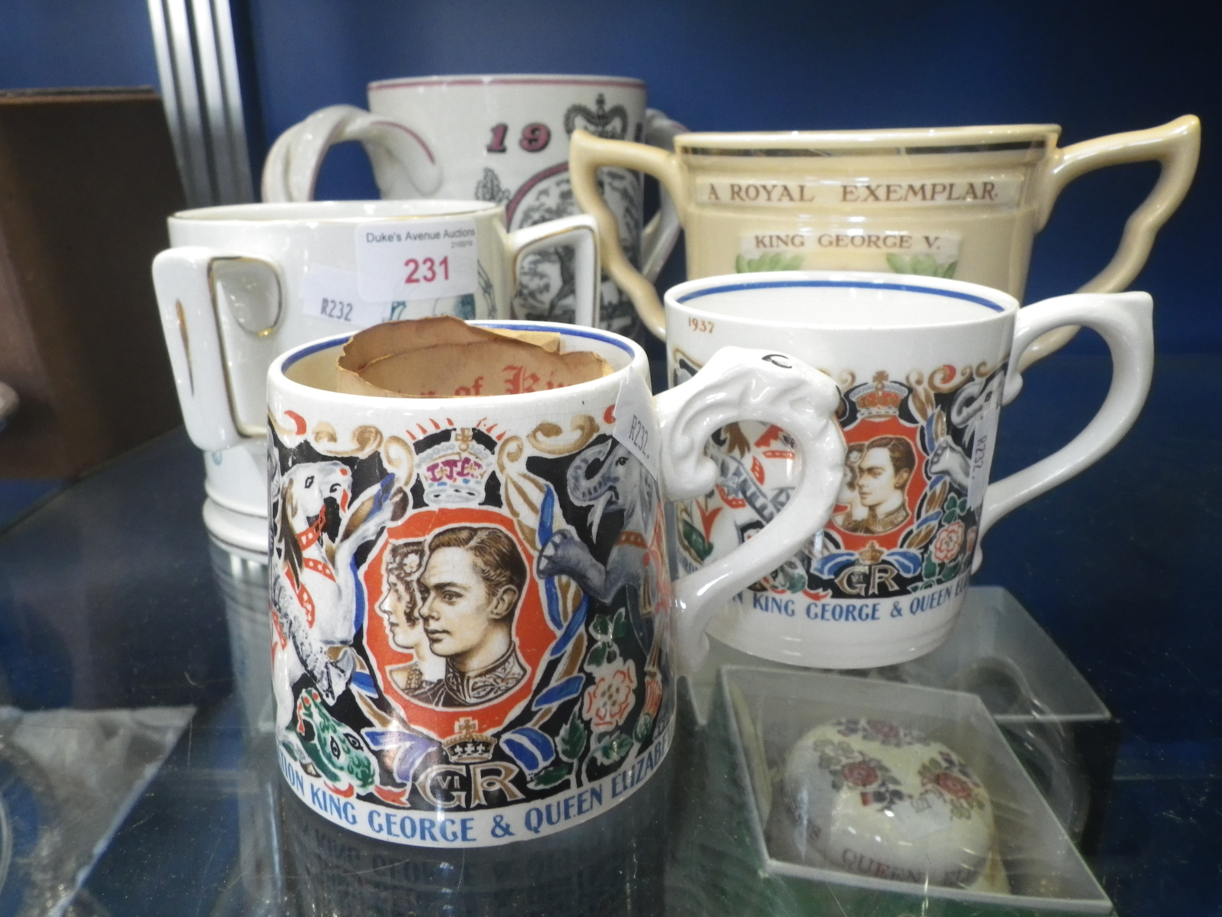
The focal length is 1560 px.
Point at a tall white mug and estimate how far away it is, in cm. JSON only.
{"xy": [893, 448], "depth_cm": 34.2}
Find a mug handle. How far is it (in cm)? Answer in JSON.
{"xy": [698, 472], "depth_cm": 32.3}
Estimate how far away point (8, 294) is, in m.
0.45
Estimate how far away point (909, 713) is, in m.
0.36
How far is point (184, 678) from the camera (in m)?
0.38
